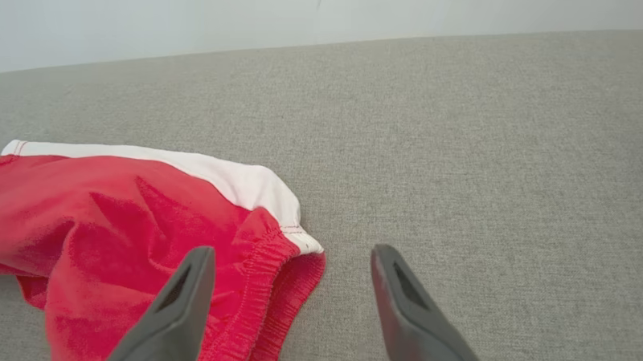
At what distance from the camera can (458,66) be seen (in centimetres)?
36.3

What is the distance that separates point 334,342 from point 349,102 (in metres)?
0.203

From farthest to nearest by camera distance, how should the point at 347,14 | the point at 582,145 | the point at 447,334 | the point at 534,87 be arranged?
the point at 347,14 > the point at 534,87 > the point at 582,145 > the point at 447,334

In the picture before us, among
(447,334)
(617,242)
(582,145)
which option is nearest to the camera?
(447,334)

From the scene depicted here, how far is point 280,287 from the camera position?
0.647 ft

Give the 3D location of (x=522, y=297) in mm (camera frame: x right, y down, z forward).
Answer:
(100, 58, 191)

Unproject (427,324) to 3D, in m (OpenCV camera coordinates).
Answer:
(0.022, 0.030, 0.078)

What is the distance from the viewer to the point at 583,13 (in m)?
0.552

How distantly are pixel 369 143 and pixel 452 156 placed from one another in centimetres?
5.6

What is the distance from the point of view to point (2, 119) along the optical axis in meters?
0.385

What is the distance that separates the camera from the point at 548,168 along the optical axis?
25.1 cm

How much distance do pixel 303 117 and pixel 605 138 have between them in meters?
0.208

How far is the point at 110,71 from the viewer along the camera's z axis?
17.42 inches

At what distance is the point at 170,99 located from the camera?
1.201ft

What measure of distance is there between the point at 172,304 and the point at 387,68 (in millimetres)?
329

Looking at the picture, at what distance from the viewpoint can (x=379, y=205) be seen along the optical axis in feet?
0.784

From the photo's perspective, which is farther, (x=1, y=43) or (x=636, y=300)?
(x=1, y=43)

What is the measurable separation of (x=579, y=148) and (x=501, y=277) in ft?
0.395

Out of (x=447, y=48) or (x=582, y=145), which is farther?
(x=447, y=48)

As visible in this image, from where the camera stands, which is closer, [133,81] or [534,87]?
[534,87]

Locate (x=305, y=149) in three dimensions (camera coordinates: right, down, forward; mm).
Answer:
(-12, -21, 285)

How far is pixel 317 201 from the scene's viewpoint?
246mm

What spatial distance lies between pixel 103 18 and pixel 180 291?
682mm
